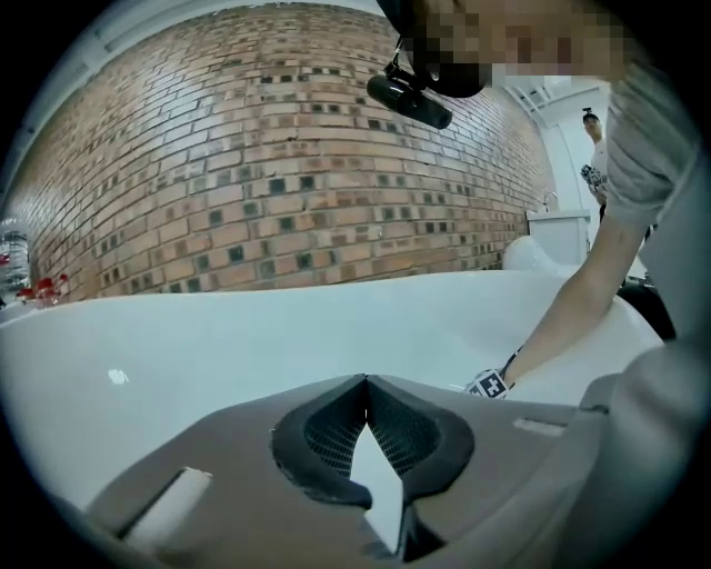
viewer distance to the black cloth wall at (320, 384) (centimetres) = black cloth wall not found
